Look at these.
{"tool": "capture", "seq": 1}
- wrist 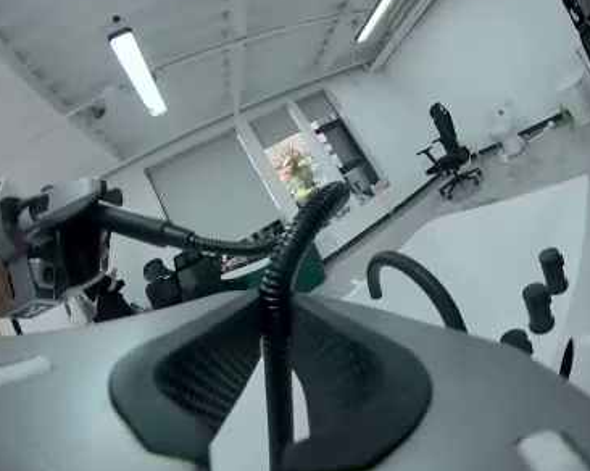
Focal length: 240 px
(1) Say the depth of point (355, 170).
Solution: 13.7 feet
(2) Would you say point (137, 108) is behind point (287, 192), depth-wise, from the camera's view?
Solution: no
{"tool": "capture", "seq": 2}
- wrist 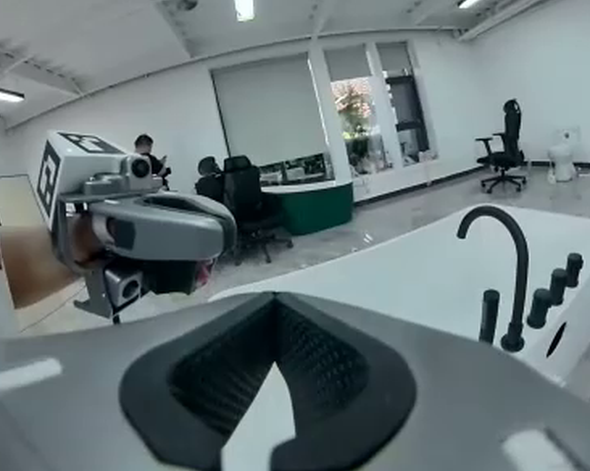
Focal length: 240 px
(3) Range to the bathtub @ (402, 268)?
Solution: 3.7 feet
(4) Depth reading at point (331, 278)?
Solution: 3.5 feet
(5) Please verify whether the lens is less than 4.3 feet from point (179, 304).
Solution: no
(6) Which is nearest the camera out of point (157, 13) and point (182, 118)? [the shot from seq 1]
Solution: point (157, 13)
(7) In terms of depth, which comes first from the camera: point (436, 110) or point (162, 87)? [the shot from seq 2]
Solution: point (162, 87)
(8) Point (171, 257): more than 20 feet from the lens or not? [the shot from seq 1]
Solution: no
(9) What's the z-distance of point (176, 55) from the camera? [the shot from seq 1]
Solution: 6.1 feet
